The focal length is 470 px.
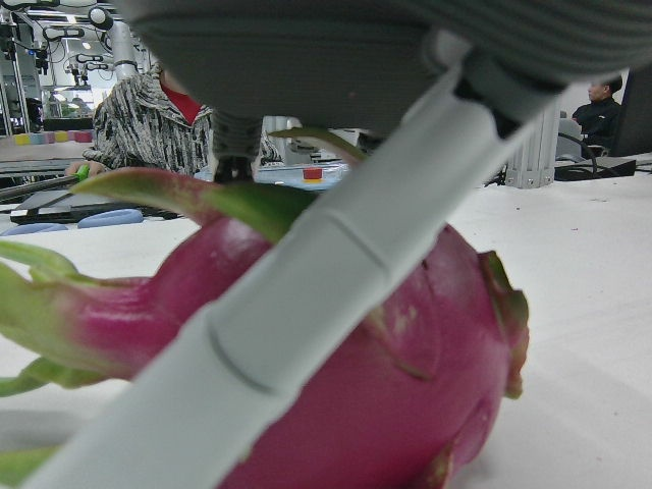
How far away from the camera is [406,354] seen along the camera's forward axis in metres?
0.110

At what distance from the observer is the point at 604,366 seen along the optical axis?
229 mm

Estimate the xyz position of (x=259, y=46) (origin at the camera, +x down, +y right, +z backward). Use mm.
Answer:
(-33, -11, -79)

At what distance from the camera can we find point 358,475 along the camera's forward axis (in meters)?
0.116

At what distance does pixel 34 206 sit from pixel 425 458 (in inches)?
39.32

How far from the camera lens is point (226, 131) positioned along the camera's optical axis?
0.140 metres

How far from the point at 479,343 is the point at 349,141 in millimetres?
65

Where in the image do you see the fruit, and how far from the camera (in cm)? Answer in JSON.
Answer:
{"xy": [387, 387], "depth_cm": 11.1}

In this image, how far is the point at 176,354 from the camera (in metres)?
0.066

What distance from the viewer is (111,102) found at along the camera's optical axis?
152.6 centimetres

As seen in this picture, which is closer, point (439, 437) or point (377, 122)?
point (377, 122)

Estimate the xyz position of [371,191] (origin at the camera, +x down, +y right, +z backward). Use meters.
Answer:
(-0.007, 0.006, -0.068)

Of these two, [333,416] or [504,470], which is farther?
[504,470]

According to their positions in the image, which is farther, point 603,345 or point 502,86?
point 603,345

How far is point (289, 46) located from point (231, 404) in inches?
2.25

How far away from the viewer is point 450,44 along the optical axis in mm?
71

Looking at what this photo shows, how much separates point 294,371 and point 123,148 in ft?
5.356

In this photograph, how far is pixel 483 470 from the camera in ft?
0.544
